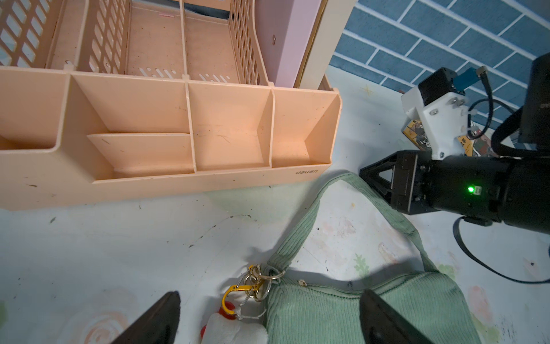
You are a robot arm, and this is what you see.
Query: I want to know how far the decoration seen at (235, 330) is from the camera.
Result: ~16.8 cm
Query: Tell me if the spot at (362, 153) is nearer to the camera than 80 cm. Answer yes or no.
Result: Yes
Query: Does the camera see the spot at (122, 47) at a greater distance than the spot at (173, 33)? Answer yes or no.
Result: No
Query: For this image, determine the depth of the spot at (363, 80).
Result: ~41.7 cm
